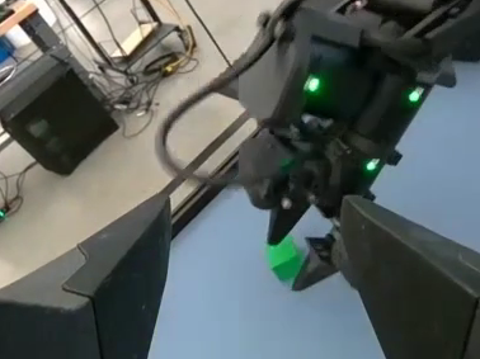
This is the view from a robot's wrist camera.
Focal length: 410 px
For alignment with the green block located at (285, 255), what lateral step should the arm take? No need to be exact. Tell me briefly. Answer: Roughly 5 cm right.
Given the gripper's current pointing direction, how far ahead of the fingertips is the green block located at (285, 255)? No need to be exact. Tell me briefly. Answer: 26 cm ahead.
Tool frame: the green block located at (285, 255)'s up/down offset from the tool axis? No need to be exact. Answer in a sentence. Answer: Move 19 cm down.
